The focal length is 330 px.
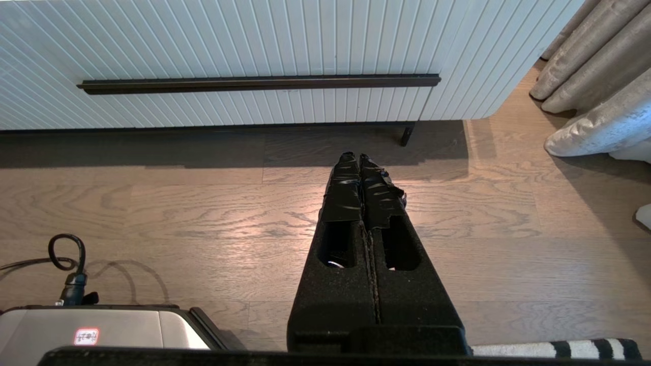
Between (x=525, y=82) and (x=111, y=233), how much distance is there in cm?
106.8

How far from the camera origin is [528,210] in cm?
71.3

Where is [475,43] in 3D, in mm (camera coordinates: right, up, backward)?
(213, 204, -469)

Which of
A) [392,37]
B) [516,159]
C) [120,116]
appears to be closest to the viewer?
[392,37]

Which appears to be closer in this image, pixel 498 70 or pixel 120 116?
pixel 498 70

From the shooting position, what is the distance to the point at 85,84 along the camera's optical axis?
52.7 cm

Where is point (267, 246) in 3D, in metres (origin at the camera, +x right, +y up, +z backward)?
(-0.131, -0.134, -0.707)

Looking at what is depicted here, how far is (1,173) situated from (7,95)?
0.354m

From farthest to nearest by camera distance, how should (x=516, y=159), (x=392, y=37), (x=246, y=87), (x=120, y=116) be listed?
(x=516, y=159)
(x=120, y=116)
(x=246, y=87)
(x=392, y=37)

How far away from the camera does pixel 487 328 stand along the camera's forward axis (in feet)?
2.069

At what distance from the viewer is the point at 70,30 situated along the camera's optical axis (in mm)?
438

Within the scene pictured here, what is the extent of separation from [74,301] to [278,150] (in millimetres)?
477

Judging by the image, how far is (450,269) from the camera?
26.56 inches

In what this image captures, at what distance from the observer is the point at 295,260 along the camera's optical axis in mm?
694

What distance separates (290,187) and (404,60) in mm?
380

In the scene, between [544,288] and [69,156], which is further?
[69,156]

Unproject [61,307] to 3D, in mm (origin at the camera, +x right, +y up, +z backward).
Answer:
(-364, -167, -442)

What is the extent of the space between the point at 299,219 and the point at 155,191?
13.71 inches

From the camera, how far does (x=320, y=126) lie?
784mm

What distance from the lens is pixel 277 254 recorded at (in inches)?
27.54

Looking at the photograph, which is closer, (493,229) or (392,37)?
(392,37)

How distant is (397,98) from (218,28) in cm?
31.6

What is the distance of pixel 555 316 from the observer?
634 mm
